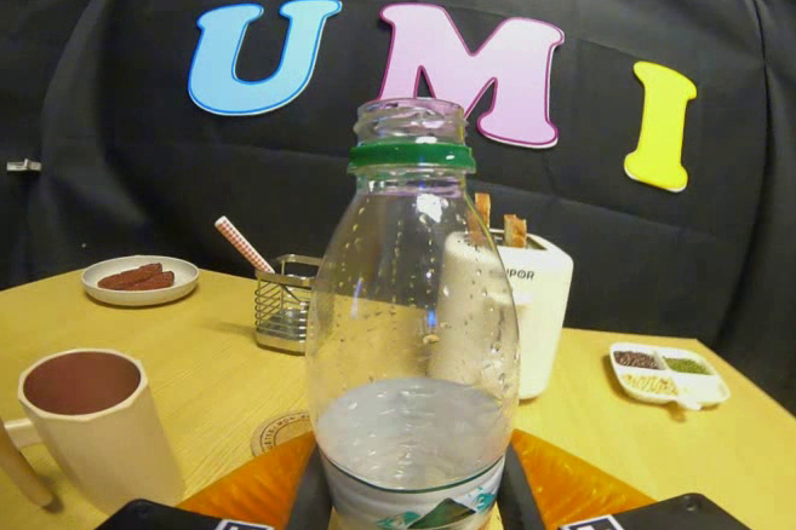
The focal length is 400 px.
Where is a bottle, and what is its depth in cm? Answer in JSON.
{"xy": [413, 323], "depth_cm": 9.2}
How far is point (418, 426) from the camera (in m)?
0.09
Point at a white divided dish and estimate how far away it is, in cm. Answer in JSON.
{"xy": [662, 384], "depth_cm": 37.5}
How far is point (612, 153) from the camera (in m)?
0.61
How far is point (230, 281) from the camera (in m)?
0.63
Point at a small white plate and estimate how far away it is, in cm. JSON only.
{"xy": [118, 297], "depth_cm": 44.3}
